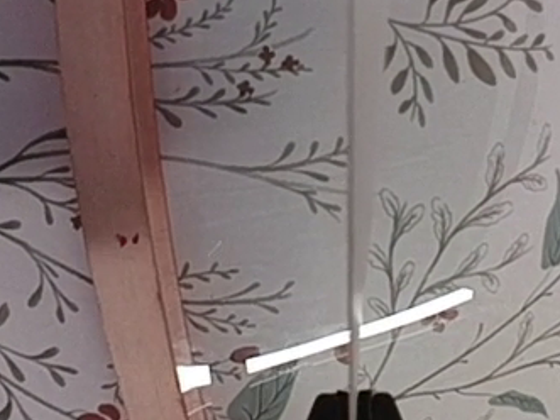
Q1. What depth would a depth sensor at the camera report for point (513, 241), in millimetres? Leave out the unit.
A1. 178

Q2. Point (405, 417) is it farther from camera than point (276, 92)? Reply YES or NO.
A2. YES.

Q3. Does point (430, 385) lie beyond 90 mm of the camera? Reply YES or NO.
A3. YES.

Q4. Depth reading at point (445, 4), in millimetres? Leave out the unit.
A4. 150

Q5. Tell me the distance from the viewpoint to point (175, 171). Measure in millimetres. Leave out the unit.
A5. 148

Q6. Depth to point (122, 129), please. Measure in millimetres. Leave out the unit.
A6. 123

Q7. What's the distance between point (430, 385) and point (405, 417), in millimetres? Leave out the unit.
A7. 15

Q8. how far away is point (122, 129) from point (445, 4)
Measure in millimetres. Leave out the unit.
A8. 94

